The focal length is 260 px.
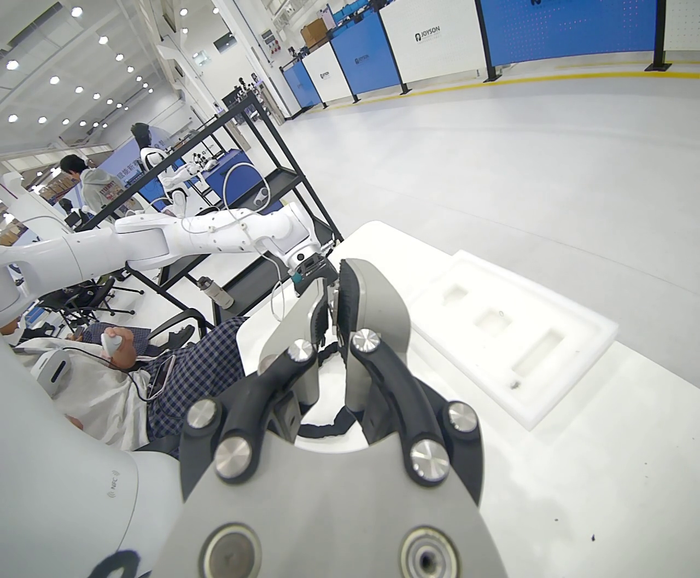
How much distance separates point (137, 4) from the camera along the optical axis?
156.16 inches

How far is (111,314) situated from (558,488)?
428.1 cm

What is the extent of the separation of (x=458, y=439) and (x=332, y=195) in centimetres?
265.4

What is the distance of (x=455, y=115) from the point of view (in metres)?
2.533

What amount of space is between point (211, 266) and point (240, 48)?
5.621m

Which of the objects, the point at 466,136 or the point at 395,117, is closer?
the point at 466,136

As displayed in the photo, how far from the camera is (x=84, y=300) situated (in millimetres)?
2848

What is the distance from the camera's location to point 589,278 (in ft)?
3.245

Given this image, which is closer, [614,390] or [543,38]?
[614,390]

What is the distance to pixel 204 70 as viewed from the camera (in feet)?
17.918

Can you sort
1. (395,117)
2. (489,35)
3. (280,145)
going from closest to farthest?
(280,145)
(489,35)
(395,117)

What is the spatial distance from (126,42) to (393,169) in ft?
20.684

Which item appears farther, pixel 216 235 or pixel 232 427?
pixel 216 235

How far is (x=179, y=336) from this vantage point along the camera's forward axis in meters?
1.677

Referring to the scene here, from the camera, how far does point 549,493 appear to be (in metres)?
0.306

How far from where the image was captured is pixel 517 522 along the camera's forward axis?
0.303 m

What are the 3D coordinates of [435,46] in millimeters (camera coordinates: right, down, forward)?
(1109, -2699, 2899)

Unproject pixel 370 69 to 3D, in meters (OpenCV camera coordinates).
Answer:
(0.443, -3.109, 3.810)

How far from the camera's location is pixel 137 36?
4.650 metres

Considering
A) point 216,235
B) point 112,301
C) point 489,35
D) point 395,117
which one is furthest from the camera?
point 112,301

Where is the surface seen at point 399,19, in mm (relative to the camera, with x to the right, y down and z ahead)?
(705, -3069, 2935)

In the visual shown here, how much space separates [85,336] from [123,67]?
6628mm

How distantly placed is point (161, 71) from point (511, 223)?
747.7cm
